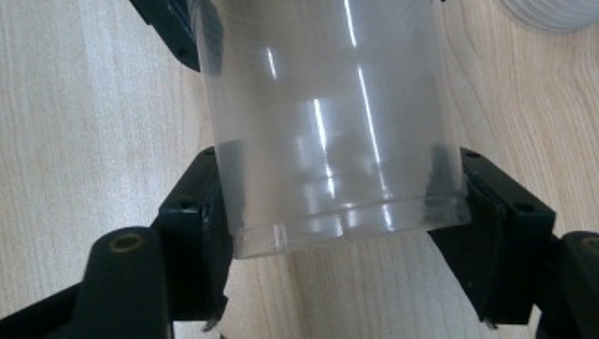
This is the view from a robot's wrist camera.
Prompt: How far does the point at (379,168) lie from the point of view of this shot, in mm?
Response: Somewhere near 76 mm.

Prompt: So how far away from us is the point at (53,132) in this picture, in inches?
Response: 6.5 in, roughly.

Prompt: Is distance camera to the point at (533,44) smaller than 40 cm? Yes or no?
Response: Yes.

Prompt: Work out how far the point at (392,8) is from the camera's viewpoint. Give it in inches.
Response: It's about 3.1 in away.

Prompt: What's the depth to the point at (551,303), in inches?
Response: Looks like 2.7 in.

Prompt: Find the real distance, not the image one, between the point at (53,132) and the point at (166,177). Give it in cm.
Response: Looks like 5.1 cm.

